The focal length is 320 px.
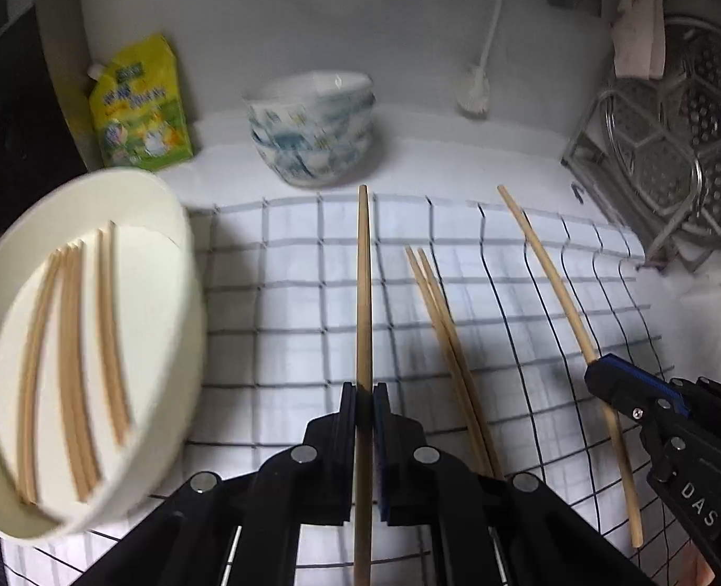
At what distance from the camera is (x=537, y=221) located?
266 millimetres

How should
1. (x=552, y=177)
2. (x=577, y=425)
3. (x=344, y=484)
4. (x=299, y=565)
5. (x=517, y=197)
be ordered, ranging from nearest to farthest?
1. (x=344, y=484)
2. (x=299, y=565)
3. (x=577, y=425)
4. (x=517, y=197)
5. (x=552, y=177)

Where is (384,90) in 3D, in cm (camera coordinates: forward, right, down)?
(33.5, 2.8, -24.8)

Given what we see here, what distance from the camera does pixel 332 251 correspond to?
0.258 m

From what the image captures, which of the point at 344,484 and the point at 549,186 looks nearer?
the point at 344,484

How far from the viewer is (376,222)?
0.267m

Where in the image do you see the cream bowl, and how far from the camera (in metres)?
(186, 255), 0.149 metres

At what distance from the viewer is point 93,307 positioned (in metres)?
0.188

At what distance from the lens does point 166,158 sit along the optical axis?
0.319 meters

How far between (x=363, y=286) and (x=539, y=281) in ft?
0.651

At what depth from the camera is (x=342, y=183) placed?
317 millimetres

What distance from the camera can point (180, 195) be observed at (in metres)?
0.302

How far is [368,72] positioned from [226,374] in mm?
349

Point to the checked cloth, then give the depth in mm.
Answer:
(291, 327), 221 mm

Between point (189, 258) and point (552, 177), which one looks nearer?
point (189, 258)

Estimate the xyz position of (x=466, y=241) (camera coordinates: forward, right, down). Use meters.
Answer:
(0.272, 0.093, -0.046)

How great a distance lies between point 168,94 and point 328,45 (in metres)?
0.191

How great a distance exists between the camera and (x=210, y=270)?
0.241 metres

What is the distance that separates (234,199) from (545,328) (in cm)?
31.3
